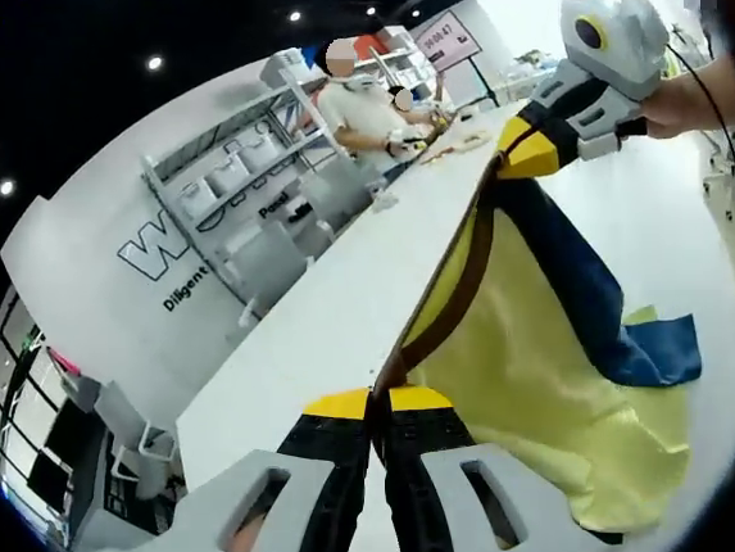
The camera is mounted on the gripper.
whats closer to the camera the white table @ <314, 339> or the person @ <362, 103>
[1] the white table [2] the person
[1] the white table
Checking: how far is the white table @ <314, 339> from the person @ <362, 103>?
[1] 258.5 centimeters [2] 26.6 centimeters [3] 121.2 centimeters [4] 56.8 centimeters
[3] 121.2 centimeters
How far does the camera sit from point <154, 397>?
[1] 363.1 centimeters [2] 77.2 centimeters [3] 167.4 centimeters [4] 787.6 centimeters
[3] 167.4 centimeters
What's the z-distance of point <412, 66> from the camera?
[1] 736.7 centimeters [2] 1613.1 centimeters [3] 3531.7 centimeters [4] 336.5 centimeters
[4] 336.5 centimeters
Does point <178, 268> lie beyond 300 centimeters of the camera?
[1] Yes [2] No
[2] No
